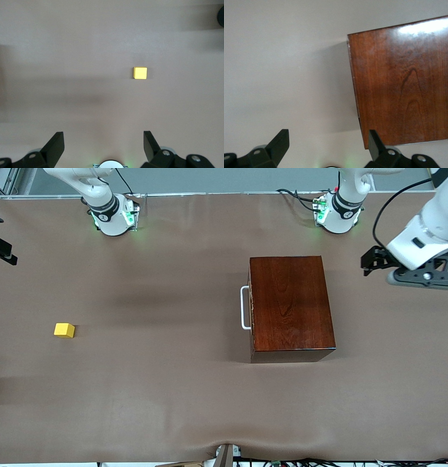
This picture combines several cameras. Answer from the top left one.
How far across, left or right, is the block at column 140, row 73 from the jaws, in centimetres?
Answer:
The side offset from the fingertips to the block at column 140, row 73 works out to 13.3 cm right.
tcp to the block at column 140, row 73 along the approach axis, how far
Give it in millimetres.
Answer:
The axial distance from the jaws to the block at column 140, row 73 is 425 mm.
